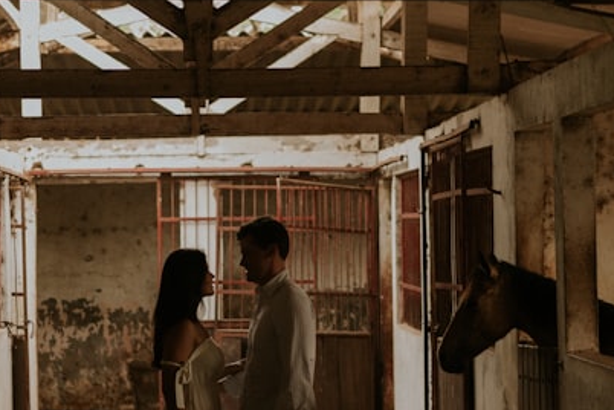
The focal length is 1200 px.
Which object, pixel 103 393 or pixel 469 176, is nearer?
pixel 469 176

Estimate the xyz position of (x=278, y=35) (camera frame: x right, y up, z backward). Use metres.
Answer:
(-0.18, 1.08, -7.63)

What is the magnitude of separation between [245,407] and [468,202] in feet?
6.51

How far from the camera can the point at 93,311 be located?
12.3 metres

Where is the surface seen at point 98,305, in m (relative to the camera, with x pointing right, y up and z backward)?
(-2.16, -1.04, -12.27)

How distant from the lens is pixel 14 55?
12074 millimetres

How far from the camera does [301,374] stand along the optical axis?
460 centimetres

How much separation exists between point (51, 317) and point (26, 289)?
11.1 ft

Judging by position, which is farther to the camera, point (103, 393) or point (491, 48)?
point (103, 393)

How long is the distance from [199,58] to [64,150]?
11.4 ft

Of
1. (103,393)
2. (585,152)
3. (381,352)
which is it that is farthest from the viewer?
(103,393)

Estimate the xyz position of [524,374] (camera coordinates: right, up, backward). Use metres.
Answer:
(0.93, -0.73, -5.20)

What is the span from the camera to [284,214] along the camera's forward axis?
9.16 metres

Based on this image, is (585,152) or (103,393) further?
(103,393)

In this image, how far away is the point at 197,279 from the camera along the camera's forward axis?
4.53 metres

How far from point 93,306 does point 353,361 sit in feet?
13.2

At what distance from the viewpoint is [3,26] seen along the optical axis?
38.4ft

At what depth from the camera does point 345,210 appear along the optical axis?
9264 millimetres

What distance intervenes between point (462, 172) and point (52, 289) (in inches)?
282

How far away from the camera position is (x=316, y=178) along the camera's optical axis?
9175 millimetres

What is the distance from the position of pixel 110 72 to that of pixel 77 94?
199 millimetres

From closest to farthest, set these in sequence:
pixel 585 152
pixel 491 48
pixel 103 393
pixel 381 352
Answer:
pixel 585 152
pixel 491 48
pixel 381 352
pixel 103 393

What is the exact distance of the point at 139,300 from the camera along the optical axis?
12.3 metres
